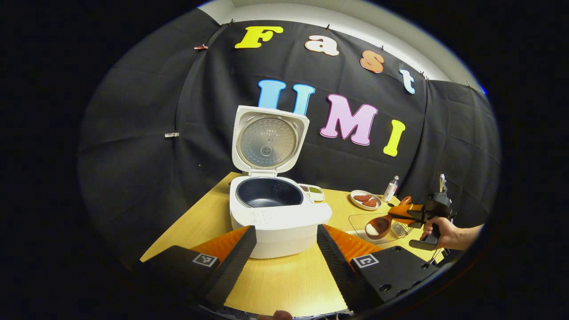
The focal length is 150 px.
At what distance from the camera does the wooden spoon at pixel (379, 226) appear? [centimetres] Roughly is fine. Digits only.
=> 33
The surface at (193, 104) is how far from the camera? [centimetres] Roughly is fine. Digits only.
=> 69
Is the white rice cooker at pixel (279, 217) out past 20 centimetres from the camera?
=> Yes
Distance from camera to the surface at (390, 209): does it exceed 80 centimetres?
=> No
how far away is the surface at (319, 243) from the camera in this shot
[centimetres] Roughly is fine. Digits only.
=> 13
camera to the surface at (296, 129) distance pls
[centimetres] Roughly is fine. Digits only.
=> 44
